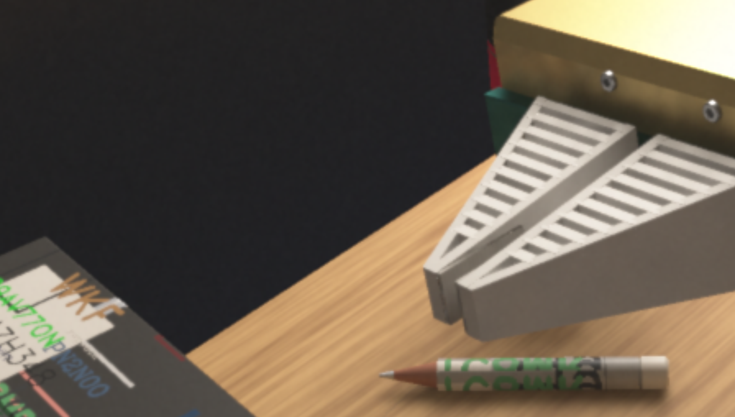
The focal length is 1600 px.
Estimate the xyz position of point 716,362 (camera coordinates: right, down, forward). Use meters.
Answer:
(0.126, 0.055, 0.577)

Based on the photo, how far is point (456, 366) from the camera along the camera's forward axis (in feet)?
1.881

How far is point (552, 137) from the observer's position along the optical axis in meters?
0.393

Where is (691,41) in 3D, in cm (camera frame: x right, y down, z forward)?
(7.9, -4.1, 38.8)

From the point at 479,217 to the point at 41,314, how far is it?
10.3 cm

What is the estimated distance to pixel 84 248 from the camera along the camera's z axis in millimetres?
895

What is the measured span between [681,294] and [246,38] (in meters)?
0.603

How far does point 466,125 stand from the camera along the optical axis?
1113mm

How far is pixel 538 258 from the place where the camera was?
0.351 meters

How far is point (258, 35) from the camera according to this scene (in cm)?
94.1

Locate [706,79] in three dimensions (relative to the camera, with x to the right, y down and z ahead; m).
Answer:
(0.079, -0.030, 0.371)

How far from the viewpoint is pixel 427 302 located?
0.628m

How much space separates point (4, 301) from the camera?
1.108 ft

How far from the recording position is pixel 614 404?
56.3 centimetres
